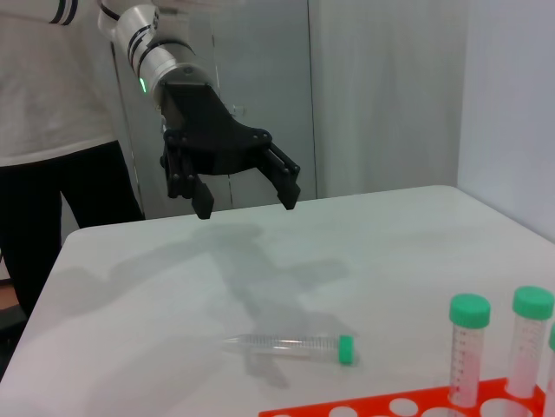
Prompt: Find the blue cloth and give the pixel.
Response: I don't see the blue cloth anywhere in the frame.

Prompt: Let me know the depth of the spot at [212, 278]. Measure in inches.
Response: Around 24.2 inches.

Prompt: Which has more distance from the camera: the spot at [78, 267] or the spot at [78, 100]?
Response: The spot at [78, 100] is further away.

